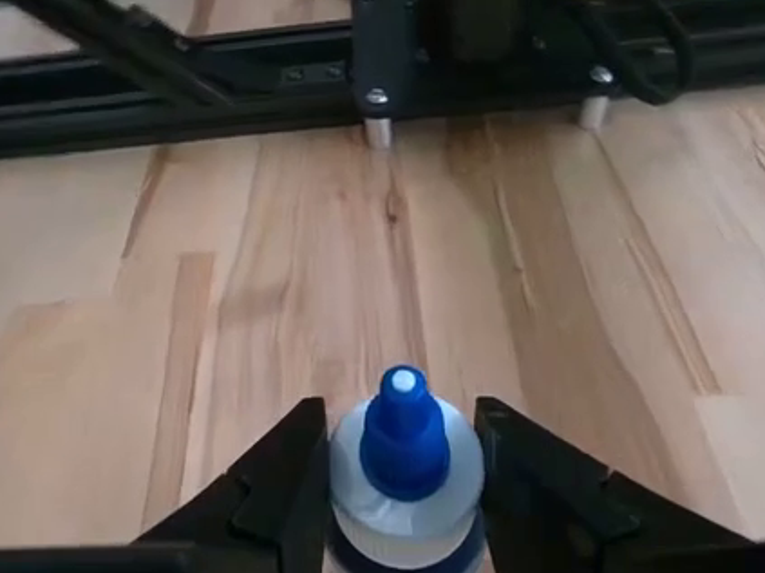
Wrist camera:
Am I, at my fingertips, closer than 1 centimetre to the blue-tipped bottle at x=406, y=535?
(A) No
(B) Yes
A
